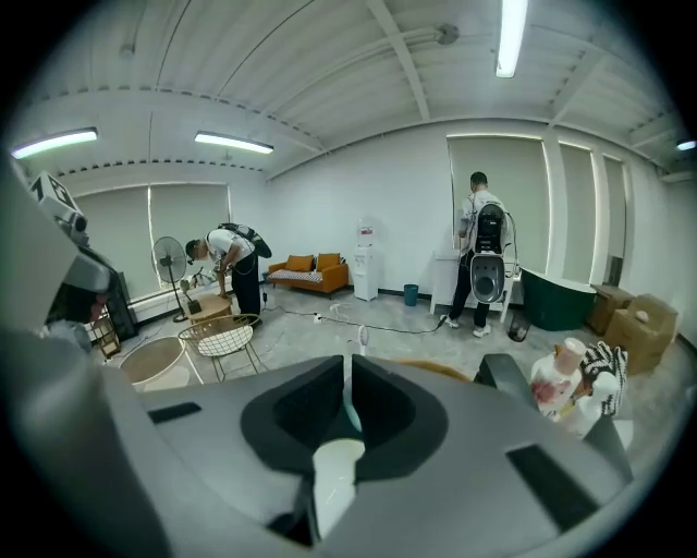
depth order point column 478, row 196 vs point column 439, row 165 - farther: Point column 439, row 165.
point column 334, row 231 to point column 344, row 322 dist: 1.71 m.
farthest of point column 350, row 319 and point column 221, row 208: Point column 221, row 208.
closer to viewer point column 415, row 287 vs point column 334, row 231: Point column 415, row 287.
point column 344, row 322 distance to camera: 2.01 m.
point column 350, row 319 ↔ point column 478, row 196 distance: 1.93 m.
